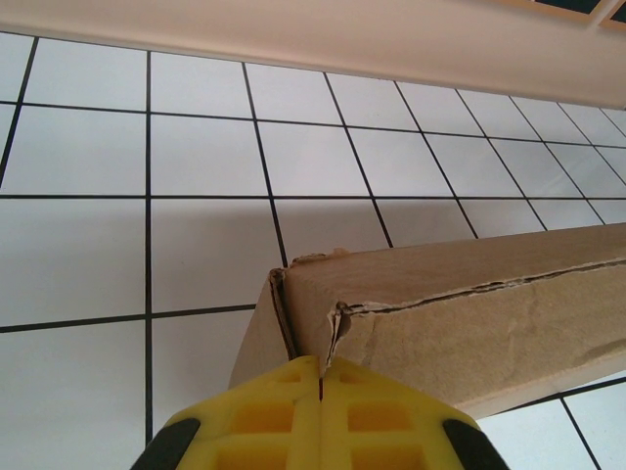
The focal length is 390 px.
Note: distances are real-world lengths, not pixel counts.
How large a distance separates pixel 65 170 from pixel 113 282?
4.20 inches

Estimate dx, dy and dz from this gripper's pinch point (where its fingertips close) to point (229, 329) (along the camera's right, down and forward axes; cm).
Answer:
(-5.7, 2.8, 16.8)

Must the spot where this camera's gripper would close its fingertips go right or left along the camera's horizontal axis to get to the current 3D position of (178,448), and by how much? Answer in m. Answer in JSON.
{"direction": "left", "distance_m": 0.021}

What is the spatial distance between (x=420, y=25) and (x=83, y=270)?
18.80 inches

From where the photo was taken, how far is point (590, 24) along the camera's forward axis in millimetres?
553

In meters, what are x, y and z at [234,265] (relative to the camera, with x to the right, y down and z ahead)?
(-0.058, 0.021, 0.290)

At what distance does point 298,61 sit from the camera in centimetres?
49.4

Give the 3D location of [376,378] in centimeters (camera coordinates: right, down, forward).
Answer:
(1.3, 2.9, 7.9)

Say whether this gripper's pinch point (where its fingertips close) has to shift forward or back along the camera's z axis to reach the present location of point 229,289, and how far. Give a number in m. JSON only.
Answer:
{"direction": "forward", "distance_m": 0.185}

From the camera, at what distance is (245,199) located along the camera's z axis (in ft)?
1.078

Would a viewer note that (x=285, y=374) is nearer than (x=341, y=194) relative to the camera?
Yes

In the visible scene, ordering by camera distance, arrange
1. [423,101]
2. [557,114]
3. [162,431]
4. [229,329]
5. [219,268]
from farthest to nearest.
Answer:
[557,114] > [423,101] > [219,268] > [229,329] > [162,431]

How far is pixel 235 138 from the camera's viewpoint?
0.366m

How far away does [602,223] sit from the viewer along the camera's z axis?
0.458 meters

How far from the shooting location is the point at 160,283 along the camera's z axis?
0.267 meters

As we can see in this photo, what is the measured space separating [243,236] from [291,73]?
24.2cm

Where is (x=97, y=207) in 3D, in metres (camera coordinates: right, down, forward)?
(-0.159, -0.022, 0.286)

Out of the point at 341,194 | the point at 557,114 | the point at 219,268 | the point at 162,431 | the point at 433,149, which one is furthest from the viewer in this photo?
the point at 557,114

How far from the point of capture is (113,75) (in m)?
0.370

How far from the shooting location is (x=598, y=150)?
1.828 feet

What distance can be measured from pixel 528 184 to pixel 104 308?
45.9 cm

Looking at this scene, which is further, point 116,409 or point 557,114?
point 557,114

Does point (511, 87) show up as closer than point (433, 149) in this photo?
No

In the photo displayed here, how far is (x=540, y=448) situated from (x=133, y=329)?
0.292 metres

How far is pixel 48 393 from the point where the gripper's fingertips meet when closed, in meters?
0.197

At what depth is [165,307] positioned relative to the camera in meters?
0.258

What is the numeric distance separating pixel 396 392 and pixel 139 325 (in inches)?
8.51
